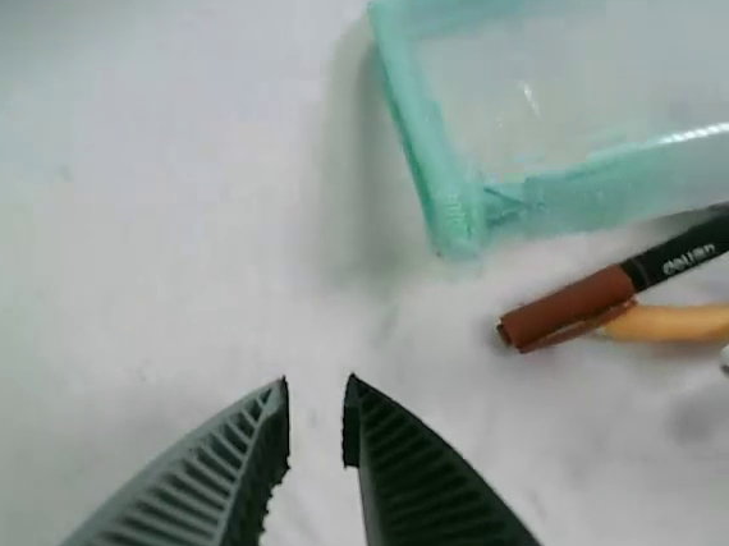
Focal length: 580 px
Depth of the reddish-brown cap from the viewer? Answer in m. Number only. 0.17
